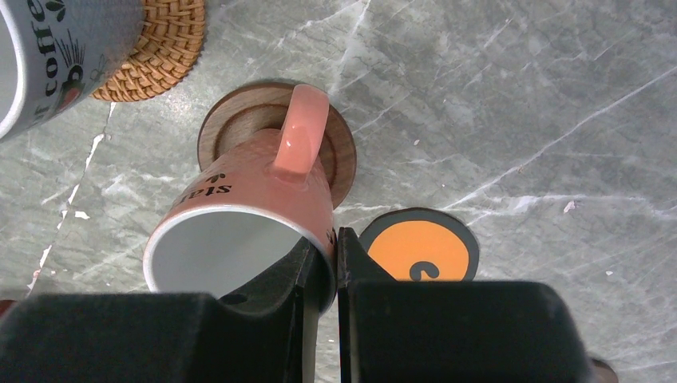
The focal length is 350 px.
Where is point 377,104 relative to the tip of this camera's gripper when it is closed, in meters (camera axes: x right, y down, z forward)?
(0.023, -0.065, 0.040)

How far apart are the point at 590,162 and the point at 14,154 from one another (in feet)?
1.119

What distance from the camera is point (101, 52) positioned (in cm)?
11.8

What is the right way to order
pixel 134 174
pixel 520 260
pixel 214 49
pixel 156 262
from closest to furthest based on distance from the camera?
pixel 156 262 < pixel 214 49 < pixel 134 174 < pixel 520 260

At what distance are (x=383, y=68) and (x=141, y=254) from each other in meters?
0.201

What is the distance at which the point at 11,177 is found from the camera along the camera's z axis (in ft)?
0.675

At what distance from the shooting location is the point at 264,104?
0.596ft

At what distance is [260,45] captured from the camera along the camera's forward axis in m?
0.173

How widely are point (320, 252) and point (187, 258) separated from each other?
0.060 meters

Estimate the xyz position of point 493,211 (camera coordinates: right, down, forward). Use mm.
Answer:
(97, 14, 226)

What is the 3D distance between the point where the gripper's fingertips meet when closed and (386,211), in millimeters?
82

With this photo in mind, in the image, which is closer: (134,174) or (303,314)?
(303,314)

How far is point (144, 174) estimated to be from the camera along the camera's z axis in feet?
0.679

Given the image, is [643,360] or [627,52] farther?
[643,360]

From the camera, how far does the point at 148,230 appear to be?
0.747 ft

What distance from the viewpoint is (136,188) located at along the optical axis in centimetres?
21.2

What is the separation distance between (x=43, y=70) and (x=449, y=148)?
18.0cm

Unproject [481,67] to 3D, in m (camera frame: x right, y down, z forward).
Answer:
(0.071, -0.064, 0.180)

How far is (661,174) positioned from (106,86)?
325 millimetres

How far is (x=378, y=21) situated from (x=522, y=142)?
4.27 inches

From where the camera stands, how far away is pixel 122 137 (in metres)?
0.195

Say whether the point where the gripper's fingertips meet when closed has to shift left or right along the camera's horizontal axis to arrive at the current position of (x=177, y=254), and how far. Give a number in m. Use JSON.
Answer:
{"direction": "left", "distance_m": 0.058}

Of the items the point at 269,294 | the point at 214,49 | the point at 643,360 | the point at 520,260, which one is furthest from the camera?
the point at 643,360

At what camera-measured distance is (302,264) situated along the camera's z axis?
0.317ft

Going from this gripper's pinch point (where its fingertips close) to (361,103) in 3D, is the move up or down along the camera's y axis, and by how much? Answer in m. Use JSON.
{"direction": "up", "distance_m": 0.066}

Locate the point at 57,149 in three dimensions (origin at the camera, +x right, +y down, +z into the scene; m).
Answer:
(-0.166, -0.023, 0.198)
